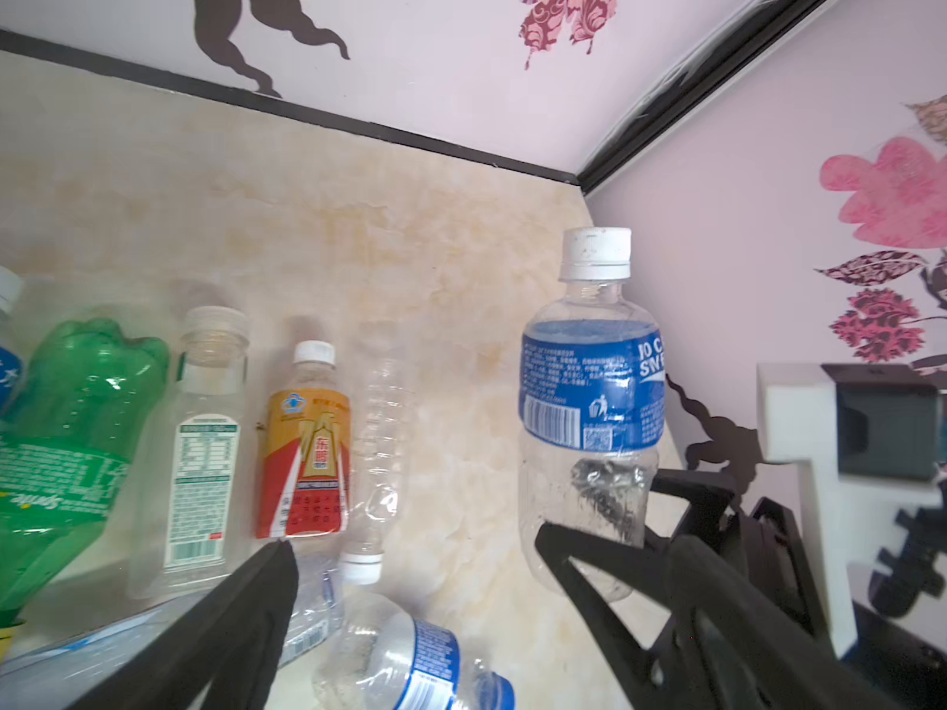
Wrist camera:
**you're the gripper. is the green bottle at x=44, y=454 less than 13 cm from your fingertips?**
No

**Which way to the blue label at x=590, y=394 from the tool tip, left or right?**
Right

**How far away is the orange-red bottle at x=306, y=454 from the hand's fingertips?**
20.9 cm

**Report the distance the blue label at x=590, y=394 lies ahead of the fingertips along the gripper's heading.**
7.6 cm

